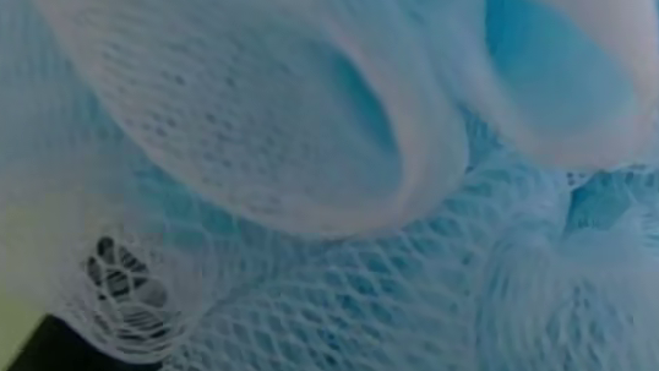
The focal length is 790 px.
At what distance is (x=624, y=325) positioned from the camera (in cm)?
6.6

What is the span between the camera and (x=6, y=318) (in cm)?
16.5

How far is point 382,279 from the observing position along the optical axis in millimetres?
72

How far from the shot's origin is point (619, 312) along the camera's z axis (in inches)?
2.60

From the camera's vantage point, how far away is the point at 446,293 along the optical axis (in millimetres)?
71

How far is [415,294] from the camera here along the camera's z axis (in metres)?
0.071

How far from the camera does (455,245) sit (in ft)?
0.234

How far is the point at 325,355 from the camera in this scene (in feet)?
0.239

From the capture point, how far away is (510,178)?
0.234 feet
